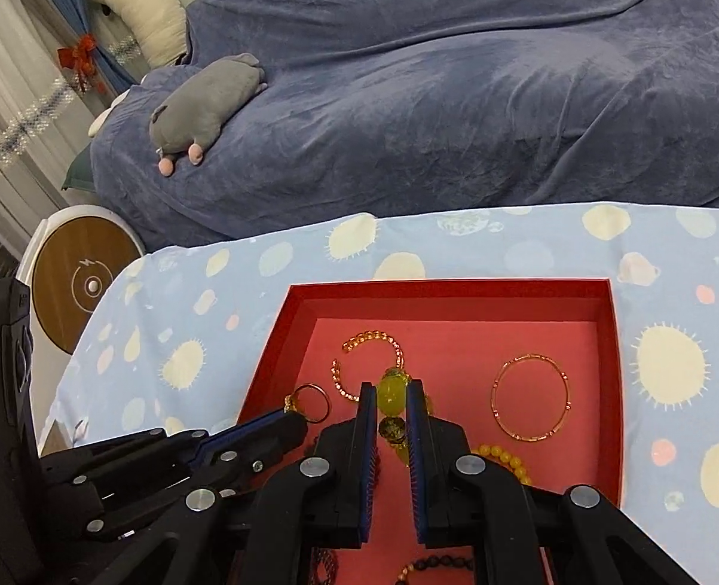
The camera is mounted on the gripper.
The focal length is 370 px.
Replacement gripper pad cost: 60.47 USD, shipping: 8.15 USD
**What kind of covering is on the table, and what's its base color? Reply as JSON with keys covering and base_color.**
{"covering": "patterned tablecloth", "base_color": "light blue"}

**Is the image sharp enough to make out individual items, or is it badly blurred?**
It's reasonably sharp, and individual items are easy to make out.

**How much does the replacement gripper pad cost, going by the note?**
60.47 USD

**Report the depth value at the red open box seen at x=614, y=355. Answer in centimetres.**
17.3

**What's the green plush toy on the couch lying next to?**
The plush toy is grey, not green, and it lies by the couch's left end near the curtain.

